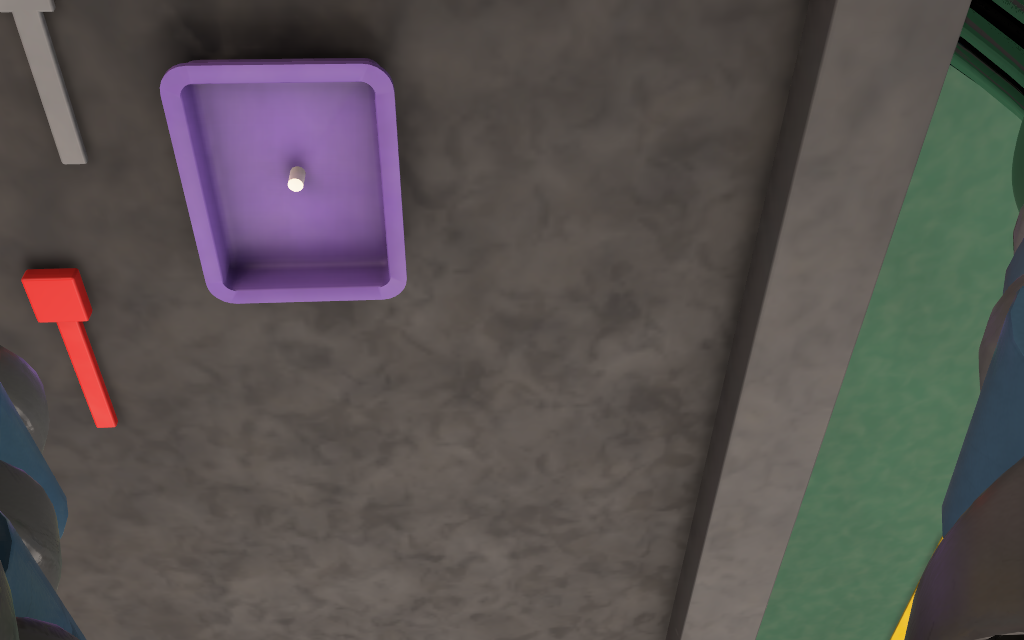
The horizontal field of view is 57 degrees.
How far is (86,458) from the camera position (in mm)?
787

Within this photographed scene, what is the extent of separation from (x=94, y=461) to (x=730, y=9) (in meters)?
0.611

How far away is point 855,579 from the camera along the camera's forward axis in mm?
2496

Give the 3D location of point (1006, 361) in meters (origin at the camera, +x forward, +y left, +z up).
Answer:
(0.078, -0.041, -0.003)

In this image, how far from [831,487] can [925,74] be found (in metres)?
1.831

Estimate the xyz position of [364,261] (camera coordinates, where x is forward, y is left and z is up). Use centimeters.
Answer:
(67.0, 10.5, 4.2)

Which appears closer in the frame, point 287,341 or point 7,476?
point 7,476

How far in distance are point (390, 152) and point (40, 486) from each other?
0.495 metres

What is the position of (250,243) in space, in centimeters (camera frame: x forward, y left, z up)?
(65.5, 18.1, 5.3)

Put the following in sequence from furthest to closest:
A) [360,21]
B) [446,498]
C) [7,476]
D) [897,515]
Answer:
[897,515] > [446,498] > [360,21] > [7,476]

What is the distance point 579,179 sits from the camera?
64.4 cm

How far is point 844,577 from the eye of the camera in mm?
2487

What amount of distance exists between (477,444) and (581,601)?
26.6cm

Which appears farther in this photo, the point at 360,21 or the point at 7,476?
the point at 360,21

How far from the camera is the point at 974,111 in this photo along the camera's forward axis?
160.6 cm

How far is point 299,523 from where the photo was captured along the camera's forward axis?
2.824 ft

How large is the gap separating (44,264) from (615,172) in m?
0.402

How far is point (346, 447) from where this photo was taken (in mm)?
800

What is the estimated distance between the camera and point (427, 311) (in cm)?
71.0

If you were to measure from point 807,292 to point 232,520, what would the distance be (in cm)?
53.5

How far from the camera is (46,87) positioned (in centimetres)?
57.0

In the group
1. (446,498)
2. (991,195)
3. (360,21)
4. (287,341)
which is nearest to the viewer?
(360,21)
